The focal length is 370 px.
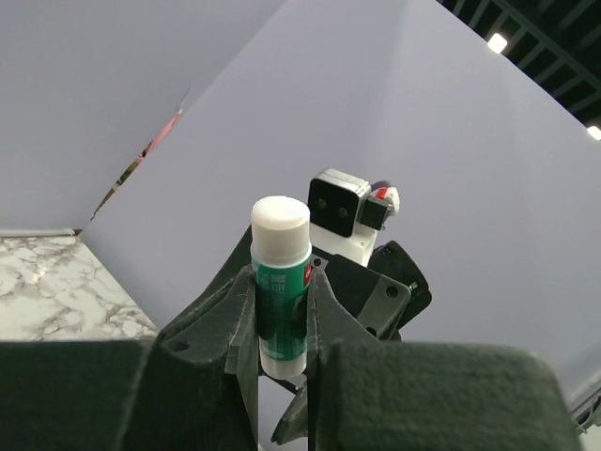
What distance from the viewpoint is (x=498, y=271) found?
74.1cm

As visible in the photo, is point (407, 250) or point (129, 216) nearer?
point (407, 250)

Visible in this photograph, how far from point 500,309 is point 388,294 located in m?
0.618

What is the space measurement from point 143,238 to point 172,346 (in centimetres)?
89.9

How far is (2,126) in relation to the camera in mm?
574

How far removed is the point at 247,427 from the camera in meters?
0.082

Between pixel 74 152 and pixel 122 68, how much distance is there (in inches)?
7.87

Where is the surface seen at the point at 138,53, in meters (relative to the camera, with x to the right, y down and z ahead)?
(-0.301, -0.322, 0.664)

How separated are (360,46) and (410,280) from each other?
2.128ft

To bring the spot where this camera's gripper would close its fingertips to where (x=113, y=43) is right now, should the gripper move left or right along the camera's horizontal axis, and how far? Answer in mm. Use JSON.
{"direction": "left", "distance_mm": 314}

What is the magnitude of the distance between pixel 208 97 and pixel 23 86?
1.253 ft

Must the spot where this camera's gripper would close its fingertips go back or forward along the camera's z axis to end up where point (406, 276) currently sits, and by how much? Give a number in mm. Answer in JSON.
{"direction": "forward", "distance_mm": 169}

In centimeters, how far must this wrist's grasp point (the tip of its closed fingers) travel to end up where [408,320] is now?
23.6

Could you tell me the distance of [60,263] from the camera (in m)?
0.766

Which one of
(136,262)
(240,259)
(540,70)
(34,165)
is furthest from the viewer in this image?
(540,70)

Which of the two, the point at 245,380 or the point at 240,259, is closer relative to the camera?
the point at 245,380

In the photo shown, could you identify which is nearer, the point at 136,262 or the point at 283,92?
the point at 283,92

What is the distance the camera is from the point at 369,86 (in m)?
0.790

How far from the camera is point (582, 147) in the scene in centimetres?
70.9

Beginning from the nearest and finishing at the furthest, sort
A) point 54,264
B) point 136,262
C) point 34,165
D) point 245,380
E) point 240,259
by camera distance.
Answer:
point 245,380
point 240,259
point 34,165
point 54,264
point 136,262

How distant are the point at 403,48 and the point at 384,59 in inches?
1.75

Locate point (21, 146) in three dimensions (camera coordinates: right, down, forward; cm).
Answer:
(-48.5, -14.4, 62.5)

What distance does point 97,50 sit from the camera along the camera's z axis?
59.9 cm

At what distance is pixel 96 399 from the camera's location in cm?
3.0

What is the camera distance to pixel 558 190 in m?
0.719

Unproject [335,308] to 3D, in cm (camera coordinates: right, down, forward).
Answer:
(0.9, 2.1, 10.1)

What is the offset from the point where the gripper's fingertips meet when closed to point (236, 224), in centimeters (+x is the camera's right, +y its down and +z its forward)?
(-14.9, -3.3, 70.0)
